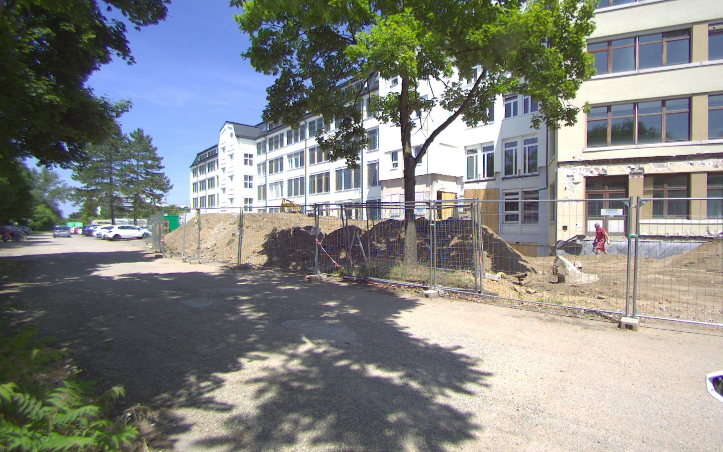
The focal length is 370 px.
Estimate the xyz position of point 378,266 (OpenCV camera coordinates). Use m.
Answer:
(0.39, 1.00, 10.19)

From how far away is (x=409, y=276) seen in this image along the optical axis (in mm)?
9200

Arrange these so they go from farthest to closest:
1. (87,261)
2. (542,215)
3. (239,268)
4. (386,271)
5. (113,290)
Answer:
(542,215)
(87,261)
(239,268)
(386,271)
(113,290)

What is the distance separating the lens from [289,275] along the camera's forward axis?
10307 millimetres

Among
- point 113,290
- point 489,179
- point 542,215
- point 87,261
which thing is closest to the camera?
point 113,290

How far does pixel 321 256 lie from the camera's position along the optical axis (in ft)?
41.9

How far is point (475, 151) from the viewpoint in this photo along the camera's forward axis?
1330 inches

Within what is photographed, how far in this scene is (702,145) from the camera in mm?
20657

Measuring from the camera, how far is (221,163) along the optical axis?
7142 cm

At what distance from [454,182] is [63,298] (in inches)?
1277

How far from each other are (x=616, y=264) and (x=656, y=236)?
10.4 meters

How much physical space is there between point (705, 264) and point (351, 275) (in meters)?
12.9

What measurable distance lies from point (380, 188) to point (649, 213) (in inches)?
887

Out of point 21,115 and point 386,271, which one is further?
point 21,115

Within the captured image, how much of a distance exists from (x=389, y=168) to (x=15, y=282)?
31097 millimetres

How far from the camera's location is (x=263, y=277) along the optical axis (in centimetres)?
980

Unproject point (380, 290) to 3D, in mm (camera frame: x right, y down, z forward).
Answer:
(372, 1327, 8325)

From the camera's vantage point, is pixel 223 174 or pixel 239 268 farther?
pixel 223 174

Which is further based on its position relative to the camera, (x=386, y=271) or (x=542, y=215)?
(x=542, y=215)

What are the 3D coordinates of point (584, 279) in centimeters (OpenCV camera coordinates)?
(643, 142, 1082)

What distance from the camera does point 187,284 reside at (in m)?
8.59

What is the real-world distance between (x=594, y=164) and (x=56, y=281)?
25.9m

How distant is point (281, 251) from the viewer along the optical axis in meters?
13.1
